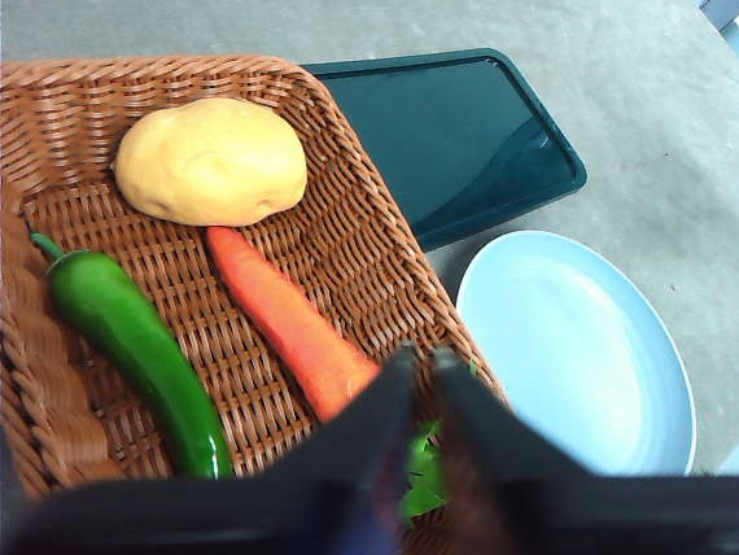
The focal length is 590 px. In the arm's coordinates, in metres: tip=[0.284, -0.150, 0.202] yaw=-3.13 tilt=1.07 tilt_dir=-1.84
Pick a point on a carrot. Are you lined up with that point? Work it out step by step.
Carrot: pixel (293, 315)
Going straight down, the gripper lands at: (240, 529)
Gap right in the picture ≈ 0.000 m
Gap up in the picture ≈ 0.088 m
Picture right, in the arm's axes = (cos(yaw), sin(yaw)) = (cos(-3.13), sin(-3.13)) = (-1.000, -0.012)
Picture up, in the arm's axes = (-sin(yaw), cos(yaw)) = (0.012, -1.000)
Move = gap right × picture right + gap up × picture up = 0.000 × (-1.000, -0.012) + 0.088 × (0.012, -1.000) = (0.001, -0.088) m
Target = tip + move = (0.284, -0.150) + (0.001, -0.088) = (0.285, -0.238) m
Distance to move = √(0.001² + (-0.088)²) = 0.088 m
Lined up (within 0.02 m)? 0.088 ≥ 0.02, so no
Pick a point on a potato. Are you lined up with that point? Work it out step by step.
Potato: pixel (209, 161)
Going straight down, the gripper lands at: (240, 529)
Gap right in the picture ≈ -0.056 m
Gap up in the picture ≈ 0.142 m
Picture right, in the arm's axes = (cos(yaw), sin(yaw)) = (cos(-3.13), sin(-3.13)) = (-1.000, -0.012)
Picture up, in the arm's axes = (-sin(yaw), cos(yaw)) = (0.012, -1.000)
Move = gap right × picture right + gap up × picture up = -0.056 × (-1.000, -0.012) + 0.142 × (0.012, -1.000) = (0.058, -0.141) m
Target = tip + move = (0.284, -0.150) + (0.058, -0.141) = (0.342, -0.291) m
Distance to move = √(0.058² + (-0.141)²) = 0.152 m
Lined up (within 0.02 m)? 0.152 ≥ 0.02, so no
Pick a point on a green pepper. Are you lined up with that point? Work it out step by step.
Green pepper: pixel (131, 333)
Going straight down, the gripper lands at: (240, 529)
Gap right in the picture ≈ -0.066 m
Gap up in the picture ≈ 0.063 m
Picture right, in the arm's axes = (cos(yaw), sin(yaw)) = (cos(-3.13), sin(-3.13)) = (-1.000, -0.012)
Picture up, in the arm's axes = (-sin(yaw), cos(yaw)) = (0.012, -1.000)
Move = gap right × picture right + gap up × picture up = -0.066 × (-1.000, -0.012) + 0.063 × (0.012, -1.000) = (0.067, -0.062) m
Target = tip + move = (0.284, -0.150) + (0.067, -0.062) = (0.351, -0.212) m
Distance to move = √(0.067² + (-0.062)²) = 0.091 m
Lined up (within 0.02 m)? 0.091 ≥ 0.02, so no
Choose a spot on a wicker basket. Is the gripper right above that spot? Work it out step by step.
Wicker basket: pixel (353, 226)
Going straight down, the gripper lands at: (240, 529)
Gap right in the picture ≈ 0.027 m
Gap up in the picture ≈ 0.153 m
Picture right, in the arm's axes = (cos(yaw), sin(yaw)) = (cos(-3.13), sin(-3.13)) = (-1.000, -0.012)
Picture up, in the arm's axes = (-sin(yaw), cos(yaw)) = (0.012, -1.000)
Move = gap right × picture right + gap up × picture up = 0.027 × (-1.000, -0.012) + 0.153 × (0.012, -1.000) = (-0.025, -0.153) m
Target = tip + move = (0.284, -0.150) + (-0.025, -0.153) = (0.259, -0.303) m
Distance to move = √((-0.025)² + (-0.153)²) = 0.155 m
Lined up (within 0.02 m)? 0.155 ≥ 0.02, so no
